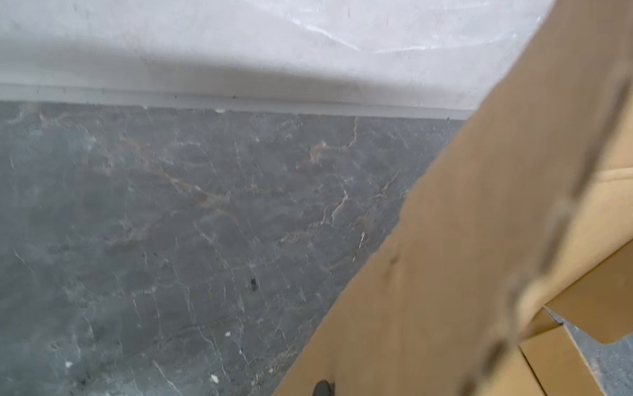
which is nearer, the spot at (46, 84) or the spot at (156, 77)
The spot at (46, 84).
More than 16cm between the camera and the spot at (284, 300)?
Yes.
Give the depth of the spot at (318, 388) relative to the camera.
8.8cm.
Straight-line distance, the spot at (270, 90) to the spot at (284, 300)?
22.8cm.
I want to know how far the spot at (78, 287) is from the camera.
23.2cm.
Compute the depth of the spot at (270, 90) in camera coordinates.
40.4cm.
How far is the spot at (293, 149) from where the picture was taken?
36.3cm.
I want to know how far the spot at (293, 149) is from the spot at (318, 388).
29.1cm.
